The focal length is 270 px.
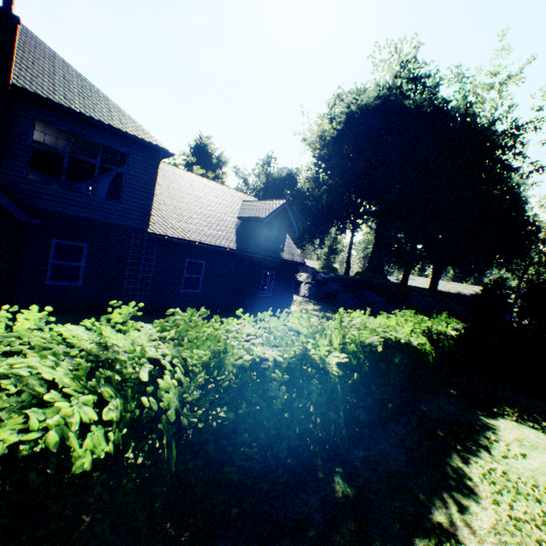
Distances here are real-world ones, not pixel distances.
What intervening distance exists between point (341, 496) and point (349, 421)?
158 cm

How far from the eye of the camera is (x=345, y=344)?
5.29 m

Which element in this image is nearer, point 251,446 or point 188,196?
point 251,446

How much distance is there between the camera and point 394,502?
428 centimetres

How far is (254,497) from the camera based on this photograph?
3.48 meters

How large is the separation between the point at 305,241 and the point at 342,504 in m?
72.6

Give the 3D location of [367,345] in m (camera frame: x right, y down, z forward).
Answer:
(1.92, 1.46, 5.55)

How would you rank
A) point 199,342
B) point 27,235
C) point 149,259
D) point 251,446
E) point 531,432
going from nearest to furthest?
point 199,342 → point 251,446 → point 531,432 → point 27,235 → point 149,259

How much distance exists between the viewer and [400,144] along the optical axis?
1222 inches

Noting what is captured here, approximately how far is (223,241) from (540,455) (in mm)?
13273

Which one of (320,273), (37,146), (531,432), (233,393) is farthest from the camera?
(320,273)

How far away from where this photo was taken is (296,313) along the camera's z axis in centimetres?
631

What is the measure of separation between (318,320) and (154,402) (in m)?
4.96

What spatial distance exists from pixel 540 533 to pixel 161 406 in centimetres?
622

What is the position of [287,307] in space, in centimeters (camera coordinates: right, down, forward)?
(102, 236, 1861)

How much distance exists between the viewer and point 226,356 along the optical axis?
292 cm

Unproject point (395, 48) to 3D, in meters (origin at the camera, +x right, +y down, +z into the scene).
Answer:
(14.00, -25.71, 31.22)

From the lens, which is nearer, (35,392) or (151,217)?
(35,392)

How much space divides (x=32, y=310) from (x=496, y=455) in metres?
9.04

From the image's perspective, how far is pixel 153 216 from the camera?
12.2 metres

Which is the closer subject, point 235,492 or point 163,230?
point 235,492

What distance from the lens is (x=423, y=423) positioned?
22.7 ft

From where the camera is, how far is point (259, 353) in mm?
3295
